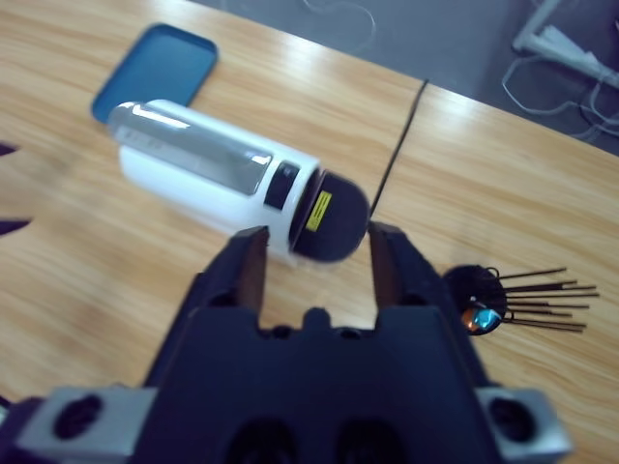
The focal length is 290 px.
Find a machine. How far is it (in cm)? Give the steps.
Pixel: (218, 185)
Edge pixels: (108, 119), (362, 237)
Span in pixels = √((362 - 108)² + (237 - 119)²) = 280 px
Real span ≈ 28.3 cm
Distance from the camera = focal length × real span / span in pixels = 290 × 28.3 / 280 = 29.3 cm
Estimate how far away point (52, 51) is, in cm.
55.8
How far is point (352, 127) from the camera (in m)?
0.53
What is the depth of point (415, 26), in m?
1.51
